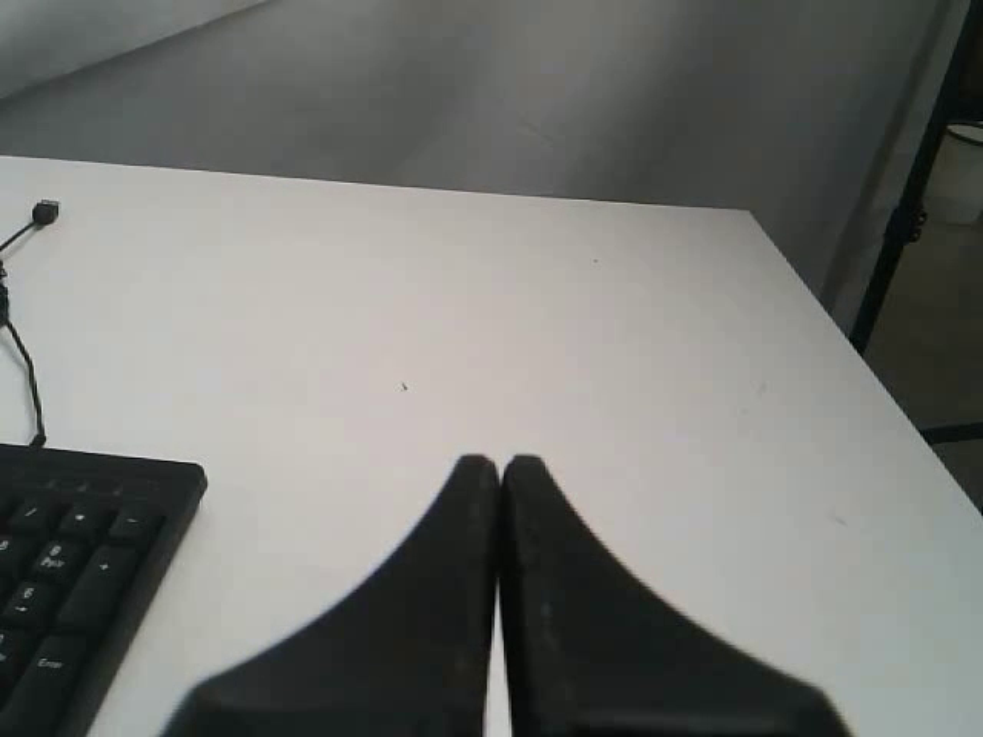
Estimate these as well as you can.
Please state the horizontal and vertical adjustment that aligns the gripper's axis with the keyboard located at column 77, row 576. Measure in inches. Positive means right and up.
(-6.1, -4.3)
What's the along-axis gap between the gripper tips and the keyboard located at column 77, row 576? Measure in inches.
5.4
